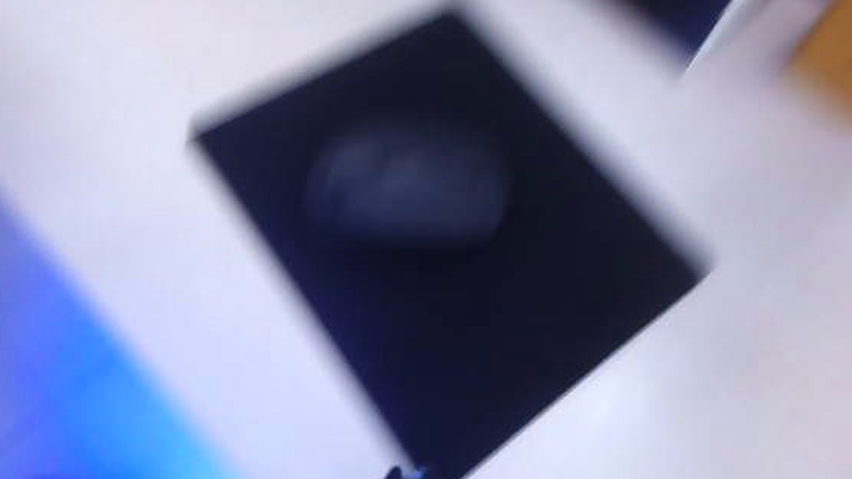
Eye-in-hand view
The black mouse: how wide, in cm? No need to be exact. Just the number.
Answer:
10
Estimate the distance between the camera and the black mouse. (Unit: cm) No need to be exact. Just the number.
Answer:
33
